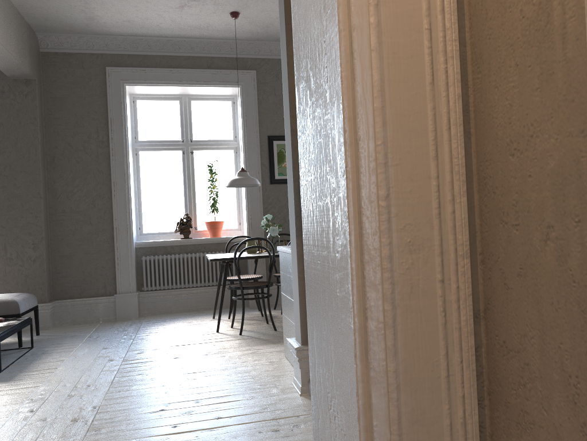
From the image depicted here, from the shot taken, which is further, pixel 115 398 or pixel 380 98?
pixel 115 398

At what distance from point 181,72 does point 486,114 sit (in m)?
5.84

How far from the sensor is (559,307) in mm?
727

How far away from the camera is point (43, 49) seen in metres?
5.96

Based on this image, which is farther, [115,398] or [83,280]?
[83,280]

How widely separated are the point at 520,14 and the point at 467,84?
17 centimetres

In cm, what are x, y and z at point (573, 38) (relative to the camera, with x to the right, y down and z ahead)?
(38, -25, 68)

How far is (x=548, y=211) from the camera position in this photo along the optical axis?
2.43 feet

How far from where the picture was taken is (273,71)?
256 inches

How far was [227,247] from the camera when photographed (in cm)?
656

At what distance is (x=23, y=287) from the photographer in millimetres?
5696

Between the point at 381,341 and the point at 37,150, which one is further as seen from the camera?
the point at 37,150

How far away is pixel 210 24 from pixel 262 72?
956 mm

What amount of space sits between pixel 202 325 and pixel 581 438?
5019mm

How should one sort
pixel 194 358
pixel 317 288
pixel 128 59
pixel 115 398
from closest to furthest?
pixel 317 288
pixel 115 398
pixel 194 358
pixel 128 59

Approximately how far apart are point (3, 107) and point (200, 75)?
2.18m

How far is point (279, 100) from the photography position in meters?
6.51

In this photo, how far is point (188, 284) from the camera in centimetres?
639

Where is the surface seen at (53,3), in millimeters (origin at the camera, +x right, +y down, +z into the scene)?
(-2345, -2127, 5092)

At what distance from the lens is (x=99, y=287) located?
6038mm

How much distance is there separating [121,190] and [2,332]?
236 cm

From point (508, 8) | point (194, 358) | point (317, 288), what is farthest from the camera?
point (194, 358)

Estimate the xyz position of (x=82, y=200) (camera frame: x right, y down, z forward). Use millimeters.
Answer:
(-2448, -227, 6022)
